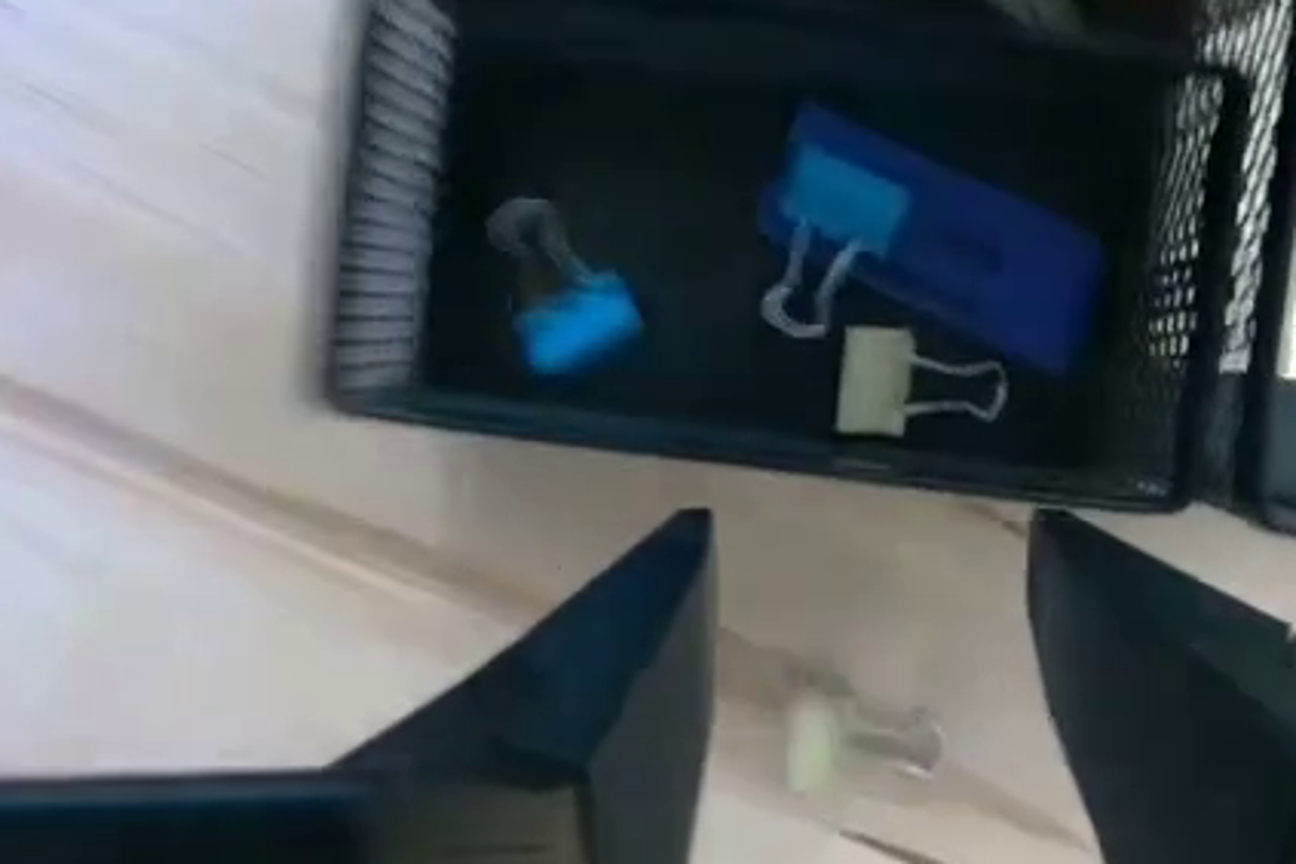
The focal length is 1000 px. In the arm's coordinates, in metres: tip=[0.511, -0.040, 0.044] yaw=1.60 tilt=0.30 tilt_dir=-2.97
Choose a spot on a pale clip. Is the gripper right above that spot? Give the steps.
Pale clip: at (905, 387)
Where the gripper would land: (881, 485)
Offset right in the image ≈ 0.003 m
Offset up in the image ≈ 0.016 m
Image right, in the arm's axes = (cos(yaw), sin(yaw)) = (cos(1.60), sin(1.60)) = (-0.029, 1.000)
Image up, in the arm's axes = (-sin(yaw), cos(yaw)) = (-1.000, -0.029)
Move = offset right × image right + offset up × image up = 0.003 × (-0.029, 1.000) + 0.016 × (-1.000, -0.029) = (-0.016, 0.003) m
Target = tip + move = (0.511, -0.040) + (-0.016, 0.003) = (0.495, -0.037) m
Length of the move = √((-0.016)² + 0.003²) = 0.016 m
Lined up (within 0.02 m)? 0.016 < 0.02, so yes
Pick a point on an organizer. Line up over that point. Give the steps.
Organizer: at (776, 234)
Where the gripper would land: (881, 485)
Offset right in the image ≈ -0.016 m
Offset up in the image ≈ 0.039 m
Image right, in the arm's axes = (cos(yaw), sin(yaw)) = (cos(1.60), sin(1.60)) = (-0.029, 1.000)
Image up, in the arm's axes = (-sin(yaw), cos(yaw)) = (-1.000, -0.029)
Move = offset right × image right + offset up × image up = -0.016 × (-0.029, 1.000) + 0.039 × (-1.000, -0.029) = (-0.039, -0.017) m
Target = tip + move = (0.511, -0.040) + (-0.039, -0.017) = (0.472, -0.057) m
Length of the move = √((-0.039)² + (-0.017)²) = 0.043 m
Lined up before moving (within 0.02 m)? 0.043 ≥ 0.02, so no
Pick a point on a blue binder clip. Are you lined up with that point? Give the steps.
Blue binder clip: at (853, 203)
Where the gripper would land: (881, 485)
Offset right in the image ≈ -0.005 m
Offset up in the image ≈ 0.043 m
Image right, in the arm's axes = (cos(yaw), sin(yaw)) = (cos(1.60), sin(1.60)) = (-0.029, 1.000)
Image up, in the arm's axes = (-sin(yaw), cos(yaw)) = (-1.000, -0.029)
Move = offset right × image right + offset up × image up = -0.005 × (-0.029, 1.000) + 0.043 × (-1.000, -0.029) = (-0.043, -0.006) m
Target = tip + move = (0.511, -0.040) + (-0.043, -0.006) = (0.468, -0.046) m
Length of the move = √((-0.043)² + (-0.006)²) = 0.043 m
Lined up (within 0.02 m)? 0.043 ≥ 0.02, so no
